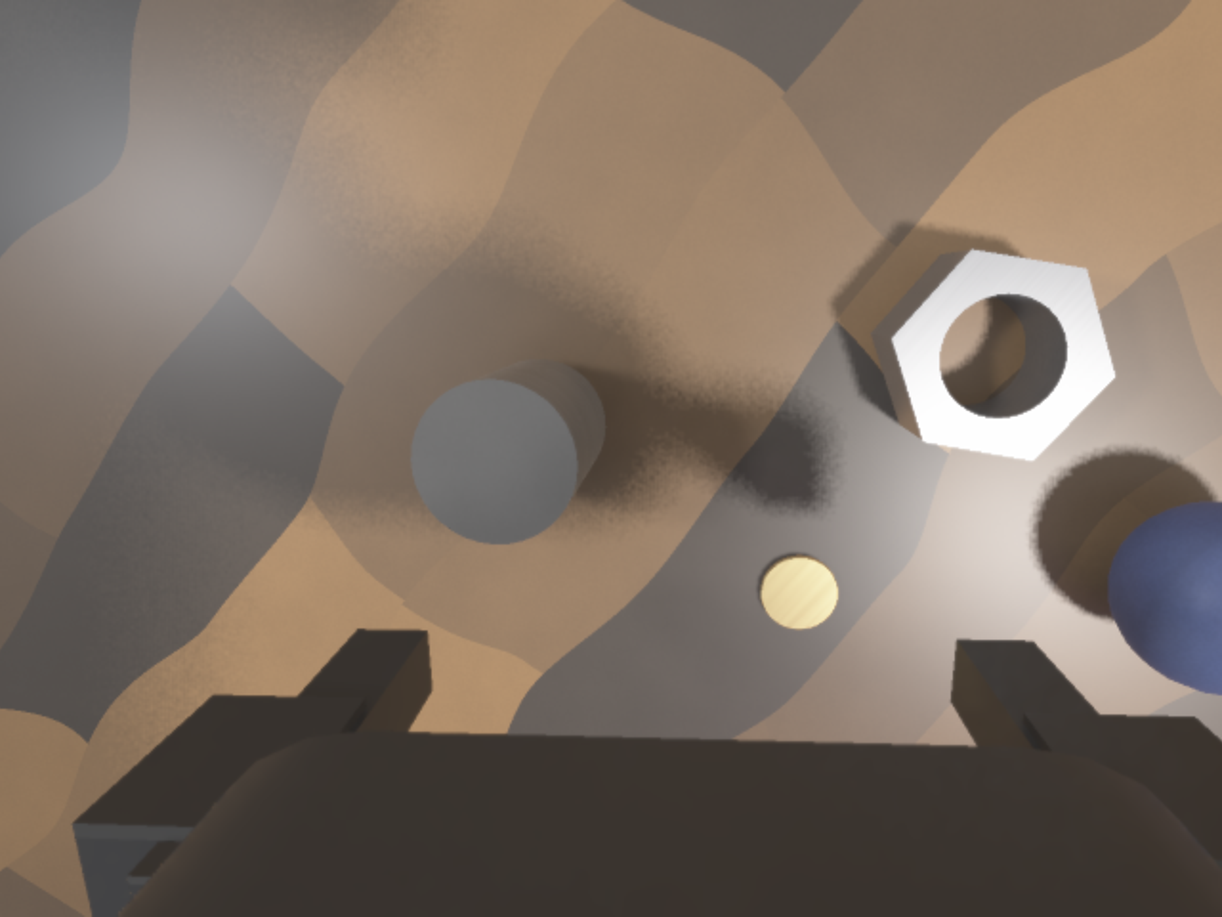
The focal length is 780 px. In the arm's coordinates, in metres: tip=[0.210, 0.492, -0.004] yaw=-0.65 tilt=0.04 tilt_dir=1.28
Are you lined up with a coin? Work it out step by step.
Coin: at (799, 593)
Spot straight below the gripper: (690, 555)
Gap right in the image ≈ 0.027 m
Gap up in the image ≈ -0.009 m
Image right, in the arm's axes = (cos(yaw), sin(yaw)) = (cos(-0.65), sin(-0.65)) = (0.796, -0.605)
Image up, in the arm's axes = (-sin(yaw), cos(yaw)) = (0.605, 0.796)
Move = gap right · image right + gap up · image up = 0.027 · (0.796, -0.605) + (-0.009) · (0.605, 0.796) = (0.016, -0.023) m
Target = tip + move = (0.210, 0.492) + (0.016, -0.023) = (0.226, 0.469) m
Distance to move = √(0.016² + (-0.023)²) = 0.028 m
Lined up (within 0.02 m)? 0.028 ≥ 0.02, so no
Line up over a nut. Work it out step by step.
Nut: at (1043, 375)
Spot straight below the gripper: (690, 555)
Gap right in the image ≈ 0.074 m
Gap up in the image ≈ 0.045 m
Image right, in the arm's axes = (cos(yaw), sin(yaw)) = (cos(-0.65), sin(-0.65)) = (0.796, -0.605)
Image up, in the arm's axes = (-sin(yaw), cos(yaw)) = (0.605, 0.796)
Move = gap right · image right + gap up · image up = 0.074 · (0.796, -0.605) + 0.045 · (0.605, 0.796) = (0.086, -0.009) m
Target = tip + move = (0.210, 0.492) + (0.086, -0.009) = (0.296, 0.483) m
Distance to move = √(0.086² + (-0.009)²) = 0.086 m
Lined up before moving (within 0.02 m)? 0.086 ≥ 0.02, so no
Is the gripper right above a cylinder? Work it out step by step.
Cylinder: at (508, 449)
Spot straight below the gripper: (690, 555)
Gap right in the image ≈ -0.032 m
Gap up in the image ≈ 0.034 m
Image right, in the arm's axes = (cos(yaw), sin(yaw)) = (cos(-0.65), sin(-0.65)) = (0.796, -0.605)
Image up, in the arm's axes = (-sin(yaw), cos(yaw)) = (0.605, 0.796)
Move = gap right · image right + gap up · image up = -0.032 · (0.796, -0.605) + 0.034 · (0.605, 0.796) = (-0.005, 0.046) m
Target = tip + move = (0.210, 0.492) + (-0.005, 0.046) = (0.205, 0.538) m
Distance to move = √((-0.005)² + 0.046²) = 0.046 m
Lined up (within 0.02 m)? 0.046 ≥ 0.02, so no
